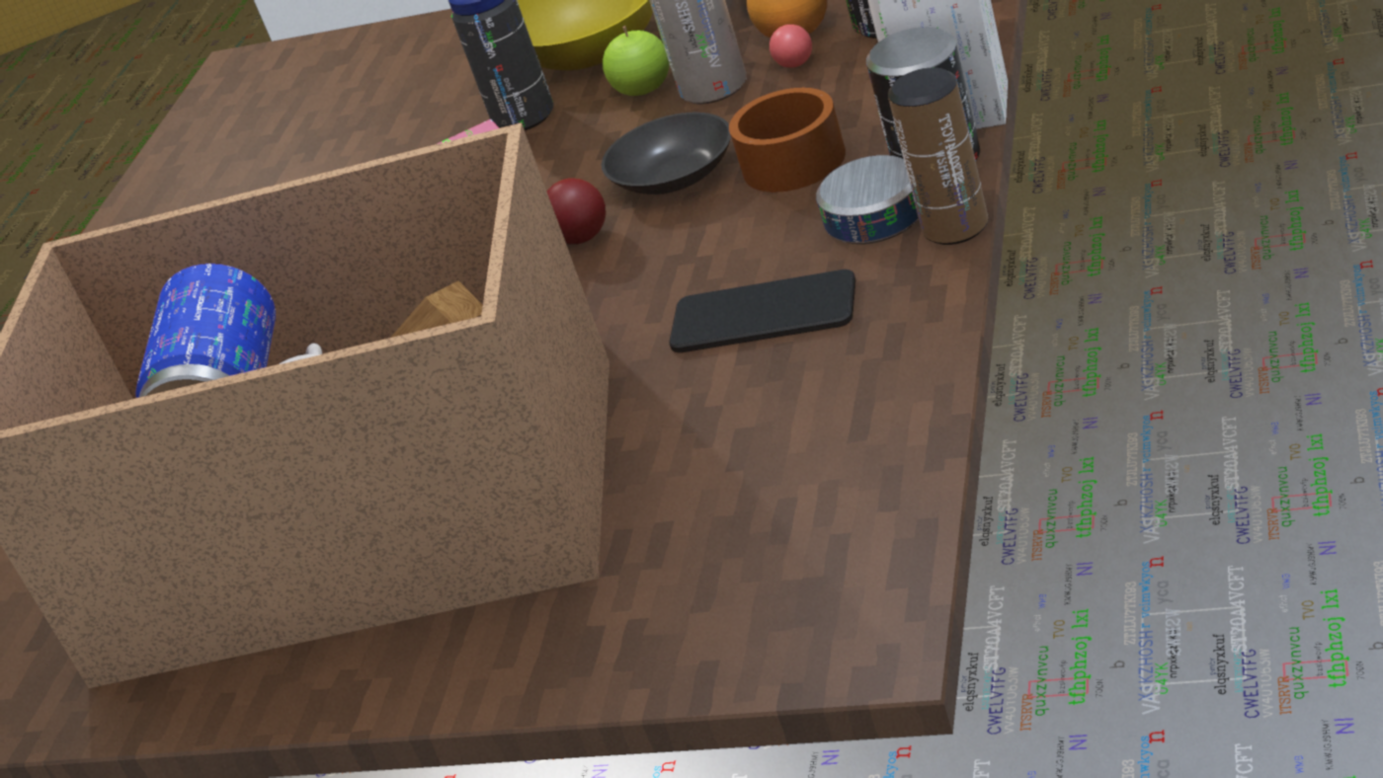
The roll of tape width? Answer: Approximately 9 cm.
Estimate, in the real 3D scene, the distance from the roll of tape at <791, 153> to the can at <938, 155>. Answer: Around 20 cm, point to point.
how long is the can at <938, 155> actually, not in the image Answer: It comes to about 14 cm.
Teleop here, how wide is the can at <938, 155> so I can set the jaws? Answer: 5 cm, roughly.
